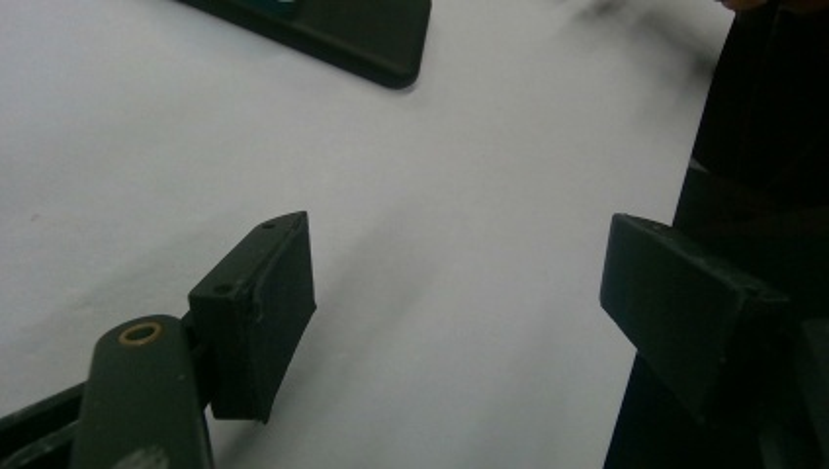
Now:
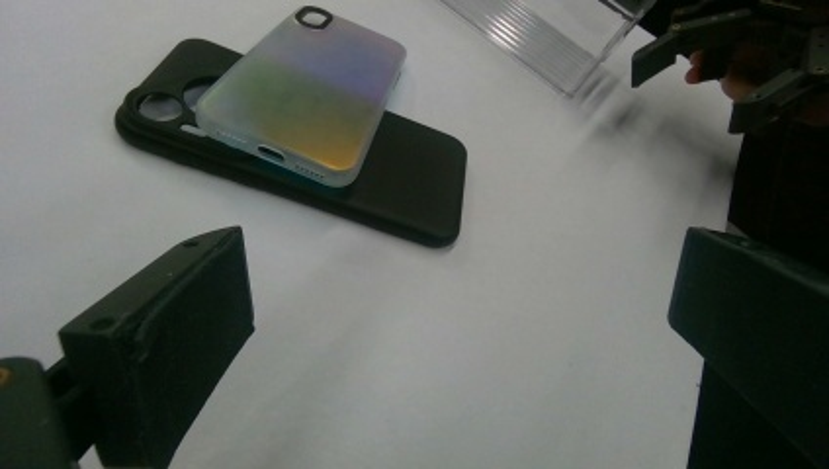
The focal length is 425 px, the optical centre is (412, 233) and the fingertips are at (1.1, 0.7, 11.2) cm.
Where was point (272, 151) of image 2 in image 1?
out of view
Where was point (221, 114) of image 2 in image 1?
out of view
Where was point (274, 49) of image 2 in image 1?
out of view
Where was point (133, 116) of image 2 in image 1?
out of view
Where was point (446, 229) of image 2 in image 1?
[404, 65]
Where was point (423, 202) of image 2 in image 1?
[378, 30]
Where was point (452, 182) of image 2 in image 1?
[412, 16]
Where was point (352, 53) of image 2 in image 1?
out of view
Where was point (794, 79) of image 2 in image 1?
out of view
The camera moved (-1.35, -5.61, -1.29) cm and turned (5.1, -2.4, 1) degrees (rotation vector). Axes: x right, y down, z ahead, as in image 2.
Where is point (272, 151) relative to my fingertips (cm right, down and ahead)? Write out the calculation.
Match in image 1: out of view, so can't triangulate
Depth ≈ 18.3 cm
Right of the camera = (x - centre x) * depth / focal length = (272 - 412) * 18.3 / 425 = -6.0 cm
Down from the camera = (y - centre y) * depth / focal length = (151 - 233) * 18.3 / 425 = -3.5 cm
Offset = (right, down, depth) - fingertips = (-6.0, -3.5, 18.3) - (1.1, 0.7, 11.2) = (-7.1, -4.2, 7.1) cm
If I closed now, would that point be between the fingertips? no
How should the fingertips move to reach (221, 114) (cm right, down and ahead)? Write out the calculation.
Match in image 1: out of view, so can't triangulate
Depth ≈ 17.9 cm
Right of the camera = (x - centre x) * depth / focal length = (221 - 412) * 17.9 / 425 = -8.0 cm
Down from the camera = (y - centre y) * depth / focal length = (114 - 233) * 17.9 / 425 = -5.0 cm
Offset = (right, down, depth) - fingertips = (-8.0, -5.0, 17.9) - (1.1, 0.7, 11.2) = (-9.1, -5.7, 6.7) cm
If I closed now, would that point be between the fingertips? no
